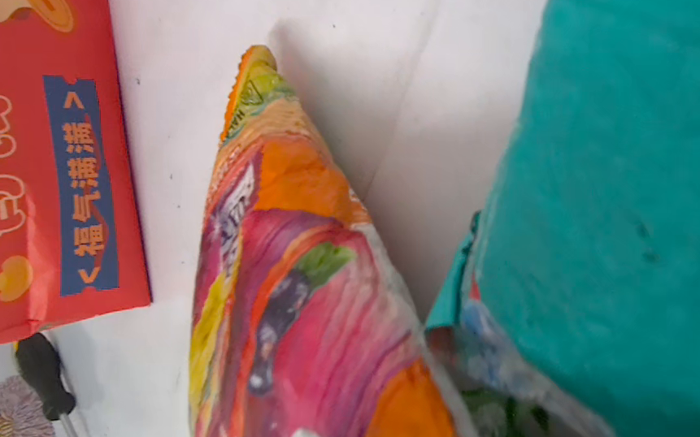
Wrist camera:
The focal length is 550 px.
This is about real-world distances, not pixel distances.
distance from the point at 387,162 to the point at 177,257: 171 millimeters
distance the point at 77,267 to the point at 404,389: 250 millimeters
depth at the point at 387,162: 147 millimeters
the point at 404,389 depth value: 91 millimeters
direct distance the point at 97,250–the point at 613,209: 289 millimeters
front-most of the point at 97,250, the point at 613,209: the point at 613,209
